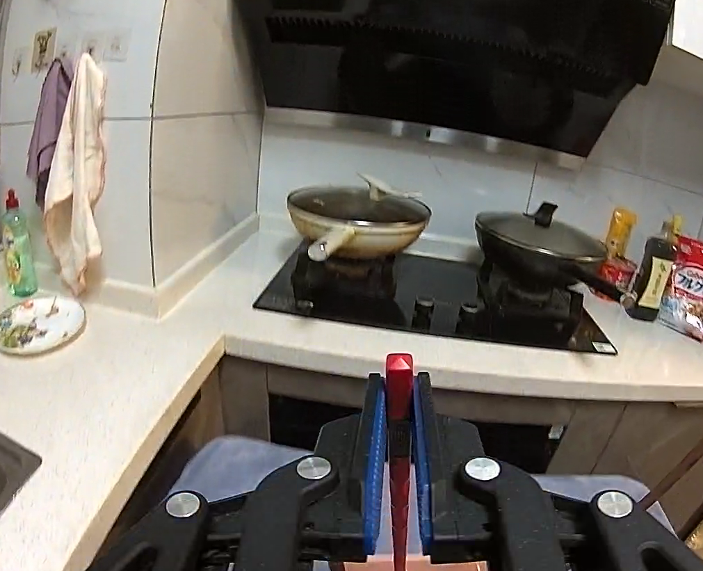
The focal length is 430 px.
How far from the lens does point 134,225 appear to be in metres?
0.689

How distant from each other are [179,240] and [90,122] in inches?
11.75

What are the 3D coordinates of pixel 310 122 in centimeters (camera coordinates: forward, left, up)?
(109.9, 11.8, 44.0)

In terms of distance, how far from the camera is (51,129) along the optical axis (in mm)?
590

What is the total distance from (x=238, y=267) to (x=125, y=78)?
1.721ft

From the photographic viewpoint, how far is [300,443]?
0.836 meters

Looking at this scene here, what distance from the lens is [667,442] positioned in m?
0.739

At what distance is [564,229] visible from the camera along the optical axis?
0.874 m

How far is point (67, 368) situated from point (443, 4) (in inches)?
36.71

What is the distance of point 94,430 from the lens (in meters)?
0.468

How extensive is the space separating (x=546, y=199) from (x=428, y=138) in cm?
39.8

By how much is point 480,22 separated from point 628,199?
76.6 centimetres

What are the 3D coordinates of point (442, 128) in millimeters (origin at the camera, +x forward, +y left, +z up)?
(1040, -231, 408)

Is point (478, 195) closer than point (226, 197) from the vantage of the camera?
No

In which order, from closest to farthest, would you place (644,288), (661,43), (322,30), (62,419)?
(62,419), (661,43), (322,30), (644,288)

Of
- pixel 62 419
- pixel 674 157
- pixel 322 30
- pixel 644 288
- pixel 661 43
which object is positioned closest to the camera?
pixel 62 419

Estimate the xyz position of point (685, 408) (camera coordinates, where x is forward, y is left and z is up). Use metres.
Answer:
(0.698, -0.722, -0.281)

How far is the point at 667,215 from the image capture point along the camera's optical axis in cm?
109.1

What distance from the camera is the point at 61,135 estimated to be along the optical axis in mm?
593

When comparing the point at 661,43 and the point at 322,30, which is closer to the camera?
the point at 661,43

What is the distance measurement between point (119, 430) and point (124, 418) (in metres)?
0.024

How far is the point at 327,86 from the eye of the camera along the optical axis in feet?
3.268

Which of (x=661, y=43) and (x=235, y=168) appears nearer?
(x=661, y=43)
